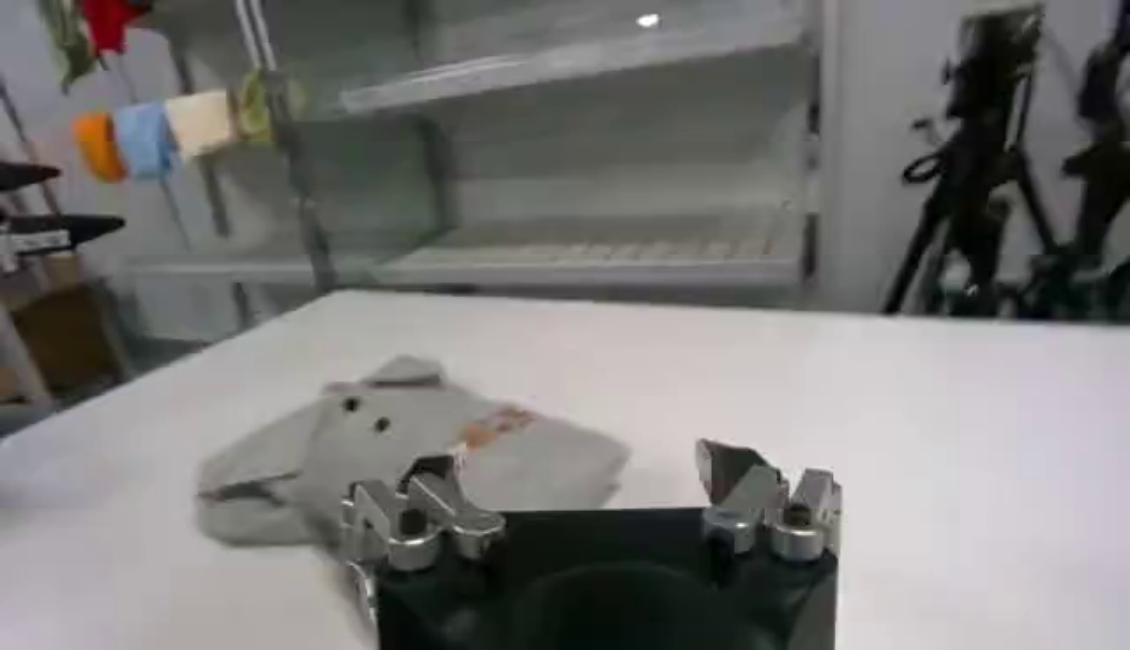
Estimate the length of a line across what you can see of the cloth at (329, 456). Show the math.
True size: about 28.0 cm
Opposite edges: (200, 476), (567, 422)
Apparent size = sqrt((567 - 200)^2 + (476 - 422)^2) = 371 px
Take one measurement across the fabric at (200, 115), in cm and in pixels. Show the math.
True size: about 13.9 cm
Opposite edges: (194, 94), (210, 150)
Apparent size = sqrt((210 - 194)^2 + (150 - 94)^2) = 58 px
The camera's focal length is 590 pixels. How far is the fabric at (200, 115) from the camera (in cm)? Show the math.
Distance from the camera = focal length * true size / apparent size = 590 * 13.9 / 58 = 141.4 cm
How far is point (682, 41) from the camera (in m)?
0.880
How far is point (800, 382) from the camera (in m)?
0.484
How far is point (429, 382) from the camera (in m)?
0.500
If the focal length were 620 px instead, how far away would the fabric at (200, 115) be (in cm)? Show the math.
Distance from the camera = focal length * true size / apparent size = 620 * 13.9 / 58 = 148.6 cm
